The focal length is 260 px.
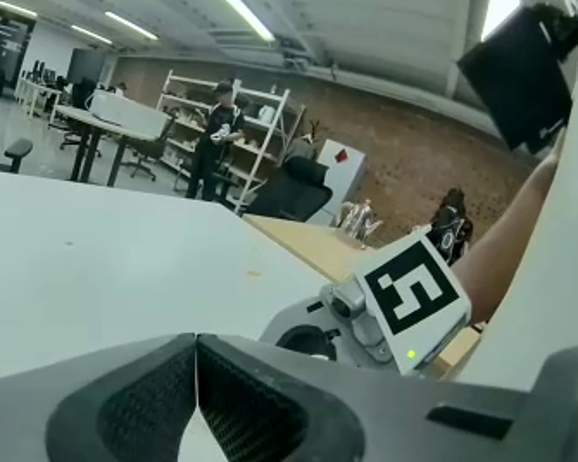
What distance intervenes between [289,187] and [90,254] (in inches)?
66.78

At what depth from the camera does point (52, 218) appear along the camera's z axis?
280 mm

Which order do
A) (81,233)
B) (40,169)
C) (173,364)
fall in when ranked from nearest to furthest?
(173,364) < (81,233) < (40,169)

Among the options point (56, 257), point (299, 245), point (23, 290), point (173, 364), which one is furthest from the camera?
point (299, 245)

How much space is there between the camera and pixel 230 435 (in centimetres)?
8.7

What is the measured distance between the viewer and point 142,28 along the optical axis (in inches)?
144.25

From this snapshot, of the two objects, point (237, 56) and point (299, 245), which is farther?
point (237, 56)

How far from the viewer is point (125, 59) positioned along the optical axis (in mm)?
4559

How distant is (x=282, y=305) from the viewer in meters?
0.441

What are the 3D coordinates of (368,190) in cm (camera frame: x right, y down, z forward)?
(111.0, -54.4, 377.0)

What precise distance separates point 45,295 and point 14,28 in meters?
7.164

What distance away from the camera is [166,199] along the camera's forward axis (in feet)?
2.063

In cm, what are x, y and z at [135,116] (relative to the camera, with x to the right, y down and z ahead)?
(-131.0, -104.5, 190.4)

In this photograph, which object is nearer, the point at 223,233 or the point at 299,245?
the point at 223,233

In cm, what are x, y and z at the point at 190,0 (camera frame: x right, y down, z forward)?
(-122.2, -359.4, 298.3)

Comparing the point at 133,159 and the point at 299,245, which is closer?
the point at 299,245

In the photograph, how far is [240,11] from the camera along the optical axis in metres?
2.435

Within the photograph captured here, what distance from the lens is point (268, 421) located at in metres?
0.075

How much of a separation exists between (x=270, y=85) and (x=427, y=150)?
2.707 m

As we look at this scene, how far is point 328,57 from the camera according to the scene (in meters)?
3.729

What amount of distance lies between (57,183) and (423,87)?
4.416 metres

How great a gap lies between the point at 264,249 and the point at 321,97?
4.001 meters
